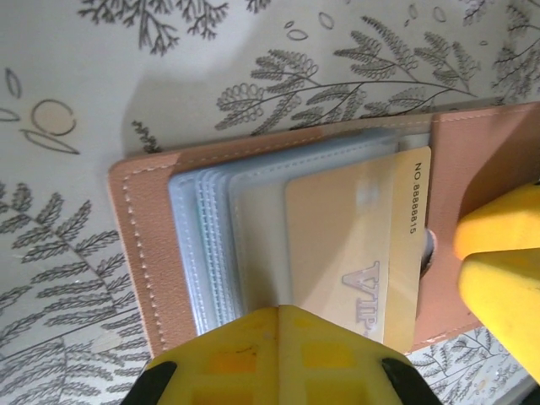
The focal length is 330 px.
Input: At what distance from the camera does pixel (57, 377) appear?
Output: 0.084 meters
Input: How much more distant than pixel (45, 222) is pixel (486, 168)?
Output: 0.053 meters
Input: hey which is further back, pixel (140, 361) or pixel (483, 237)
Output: Pixel (483, 237)
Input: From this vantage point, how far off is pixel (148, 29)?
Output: 0.070 meters
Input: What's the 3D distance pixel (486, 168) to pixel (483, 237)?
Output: 0.027 meters
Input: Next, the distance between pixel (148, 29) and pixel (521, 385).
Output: 0.382 meters
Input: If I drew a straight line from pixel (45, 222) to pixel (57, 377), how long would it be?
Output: 0.043 meters
